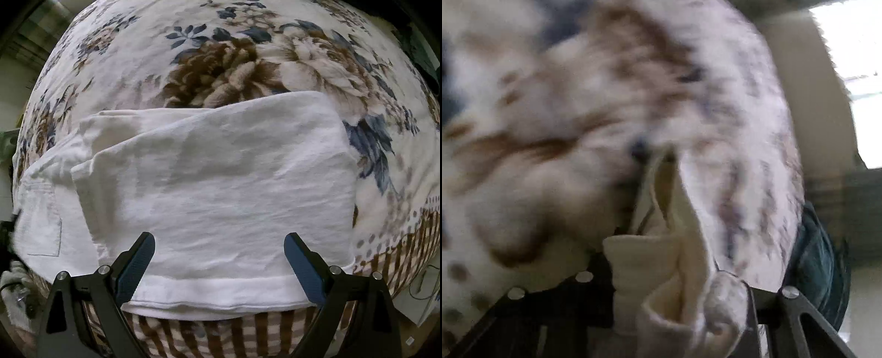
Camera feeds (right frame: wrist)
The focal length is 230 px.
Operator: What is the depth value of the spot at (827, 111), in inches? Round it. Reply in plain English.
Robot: The camera sees the spot at (827, 111) at a depth of 51 in.
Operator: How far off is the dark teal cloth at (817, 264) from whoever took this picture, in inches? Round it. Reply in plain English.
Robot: The distance between the lens and the dark teal cloth at (817, 264) is 28 in.
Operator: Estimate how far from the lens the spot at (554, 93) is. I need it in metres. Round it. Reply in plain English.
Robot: Looking through the camera, the spot at (554, 93) is about 0.11 m away.
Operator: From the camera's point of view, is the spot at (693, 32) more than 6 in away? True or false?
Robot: True
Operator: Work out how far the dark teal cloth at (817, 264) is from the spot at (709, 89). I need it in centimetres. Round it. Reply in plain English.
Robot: In the real scene, the dark teal cloth at (817, 264) and the spot at (709, 89) are separated by 83 cm, point to point.
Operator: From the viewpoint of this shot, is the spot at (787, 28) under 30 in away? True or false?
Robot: False
